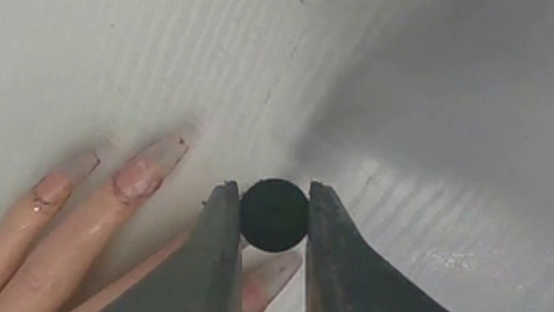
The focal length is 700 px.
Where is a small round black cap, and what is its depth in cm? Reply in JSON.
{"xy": [275, 208], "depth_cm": 14.2}
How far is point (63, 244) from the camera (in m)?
0.193
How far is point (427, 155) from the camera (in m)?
0.170
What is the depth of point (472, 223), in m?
0.172
